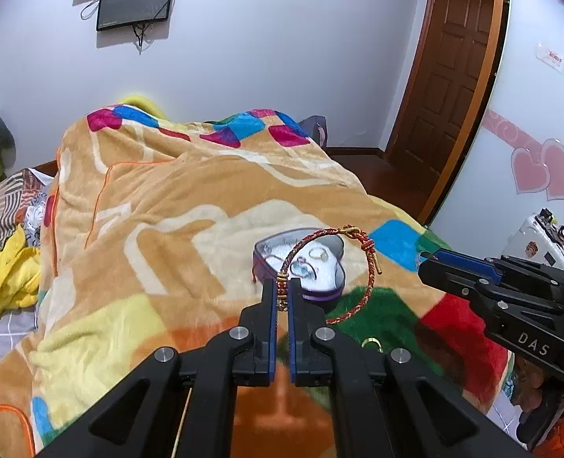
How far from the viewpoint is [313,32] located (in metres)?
1.162

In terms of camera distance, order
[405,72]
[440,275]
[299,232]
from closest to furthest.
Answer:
[440,275] → [299,232] → [405,72]

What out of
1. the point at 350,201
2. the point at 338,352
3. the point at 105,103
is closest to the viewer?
the point at 338,352

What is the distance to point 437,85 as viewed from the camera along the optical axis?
135.9cm

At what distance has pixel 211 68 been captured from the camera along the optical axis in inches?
44.02

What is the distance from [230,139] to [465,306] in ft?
2.366

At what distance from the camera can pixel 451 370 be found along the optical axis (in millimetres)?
172

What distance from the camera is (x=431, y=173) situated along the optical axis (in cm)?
165.4

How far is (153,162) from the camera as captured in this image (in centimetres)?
46.0

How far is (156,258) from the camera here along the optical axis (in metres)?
0.239

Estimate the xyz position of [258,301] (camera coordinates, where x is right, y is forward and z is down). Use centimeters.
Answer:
(-2.3, 22.4, 6.9)

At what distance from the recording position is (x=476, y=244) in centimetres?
92.4

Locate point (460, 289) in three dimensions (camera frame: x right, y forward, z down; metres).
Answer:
(0.108, 0.115, 0.037)

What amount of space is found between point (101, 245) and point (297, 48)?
1534 mm

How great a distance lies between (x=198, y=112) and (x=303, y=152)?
0.930m

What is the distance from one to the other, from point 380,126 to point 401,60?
0.679m

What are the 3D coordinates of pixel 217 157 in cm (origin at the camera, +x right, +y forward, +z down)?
(-10.8, 38.5, -12.0)

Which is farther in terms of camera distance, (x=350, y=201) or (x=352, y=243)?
(x=350, y=201)

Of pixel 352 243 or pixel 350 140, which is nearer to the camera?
pixel 352 243

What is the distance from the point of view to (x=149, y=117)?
1.935 feet

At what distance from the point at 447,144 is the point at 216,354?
200.3 centimetres

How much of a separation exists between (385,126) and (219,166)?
6.938 ft

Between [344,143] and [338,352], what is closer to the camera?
[338,352]
